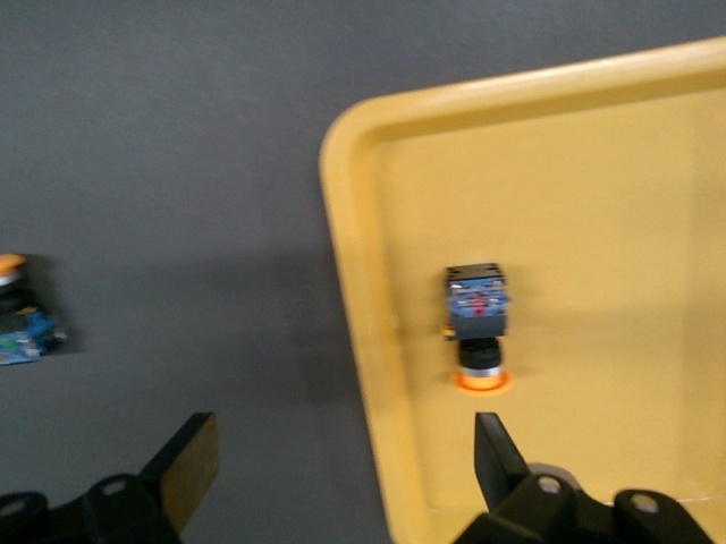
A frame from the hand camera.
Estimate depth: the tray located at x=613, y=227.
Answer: Depth: 0.265 m.
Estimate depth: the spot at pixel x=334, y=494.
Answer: Depth: 0.356 m.
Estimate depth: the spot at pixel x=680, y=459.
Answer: Depth: 0.310 m.
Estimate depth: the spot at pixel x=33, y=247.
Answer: Depth: 0.318 m.
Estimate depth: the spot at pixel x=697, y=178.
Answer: Depth: 0.252 m.
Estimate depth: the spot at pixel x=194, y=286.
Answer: Depth: 0.312 m.
